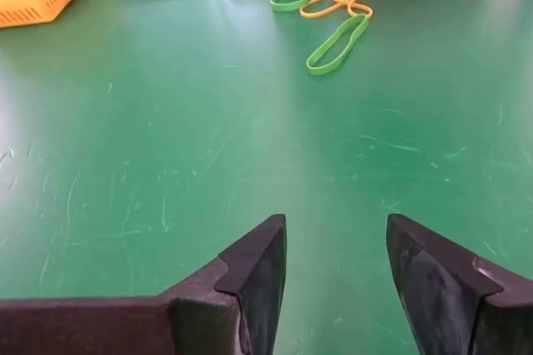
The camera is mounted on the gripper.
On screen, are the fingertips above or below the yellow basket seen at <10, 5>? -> below
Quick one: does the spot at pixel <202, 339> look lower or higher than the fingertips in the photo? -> lower
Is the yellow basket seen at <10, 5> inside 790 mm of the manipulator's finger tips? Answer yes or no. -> yes
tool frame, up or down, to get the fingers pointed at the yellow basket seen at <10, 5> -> up
